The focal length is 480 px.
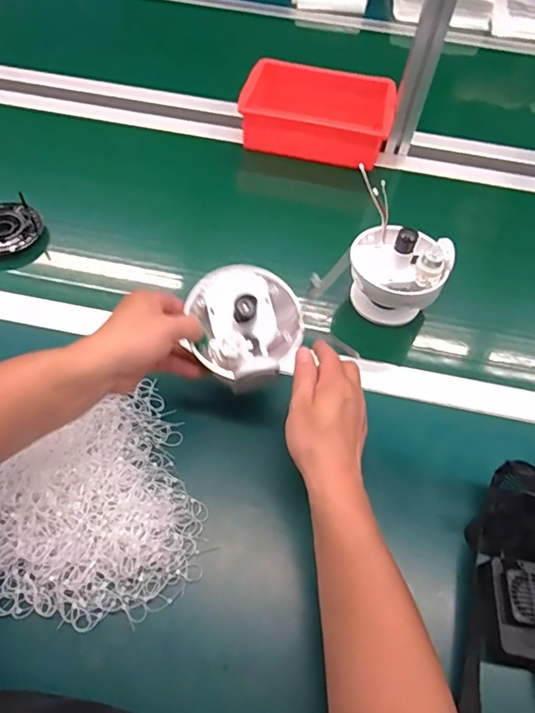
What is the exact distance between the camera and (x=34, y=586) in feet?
1.39

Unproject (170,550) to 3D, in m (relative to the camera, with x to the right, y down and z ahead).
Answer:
(-0.090, 0.180, 0.447)

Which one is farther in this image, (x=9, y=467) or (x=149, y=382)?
(x=149, y=382)

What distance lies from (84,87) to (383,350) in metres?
0.76

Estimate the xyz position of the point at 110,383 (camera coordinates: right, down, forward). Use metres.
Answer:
(-0.135, 0.023, 0.415)

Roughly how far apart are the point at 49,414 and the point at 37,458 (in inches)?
3.70

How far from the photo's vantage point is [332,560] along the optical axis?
36.1 cm

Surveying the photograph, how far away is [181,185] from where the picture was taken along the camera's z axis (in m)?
0.93

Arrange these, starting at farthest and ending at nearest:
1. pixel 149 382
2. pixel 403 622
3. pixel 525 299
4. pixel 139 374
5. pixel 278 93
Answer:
pixel 278 93, pixel 525 299, pixel 149 382, pixel 139 374, pixel 403 622

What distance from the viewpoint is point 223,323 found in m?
0.48

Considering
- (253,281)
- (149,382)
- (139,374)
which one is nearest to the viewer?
(139,374)

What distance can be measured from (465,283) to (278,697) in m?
0.66

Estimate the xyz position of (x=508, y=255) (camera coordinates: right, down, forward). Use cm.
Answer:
(39.6, -16.6, 79.1)

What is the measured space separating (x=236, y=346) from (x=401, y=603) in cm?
24.7

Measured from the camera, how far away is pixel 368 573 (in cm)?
34.6

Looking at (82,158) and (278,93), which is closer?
(278,93)

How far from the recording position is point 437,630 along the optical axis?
43.1 cm

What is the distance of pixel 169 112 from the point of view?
3.020ft

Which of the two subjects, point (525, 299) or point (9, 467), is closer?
point (9, 467)

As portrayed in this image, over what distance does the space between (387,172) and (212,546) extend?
692mm

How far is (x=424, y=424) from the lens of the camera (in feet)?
1.82

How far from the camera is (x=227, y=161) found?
2.944 feet

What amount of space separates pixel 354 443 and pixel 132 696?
10.71 inches
